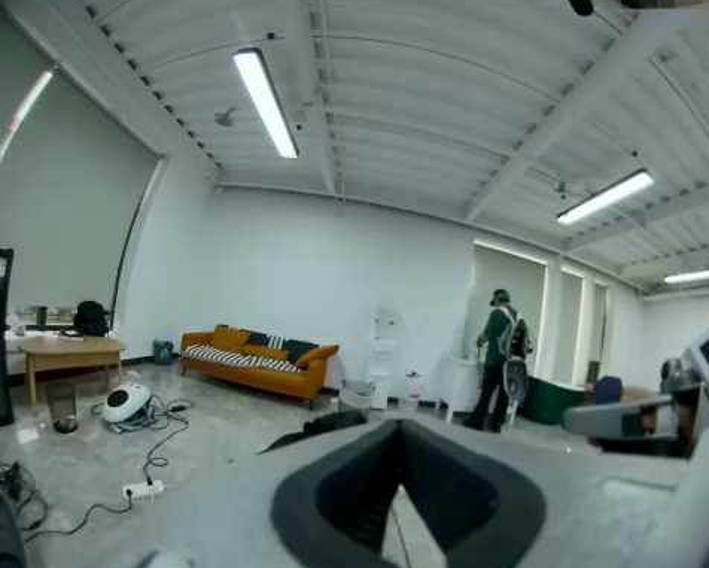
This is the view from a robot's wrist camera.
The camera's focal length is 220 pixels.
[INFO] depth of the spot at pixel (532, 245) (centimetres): 305
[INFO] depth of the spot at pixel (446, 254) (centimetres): 306
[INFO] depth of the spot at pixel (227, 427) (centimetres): 158
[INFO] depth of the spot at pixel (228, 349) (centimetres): 269
